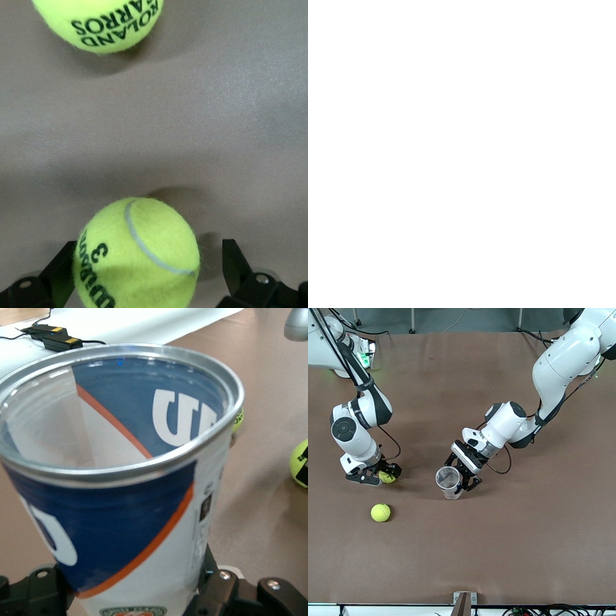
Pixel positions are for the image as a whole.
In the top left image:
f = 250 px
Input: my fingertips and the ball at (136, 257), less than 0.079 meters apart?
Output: Yes.
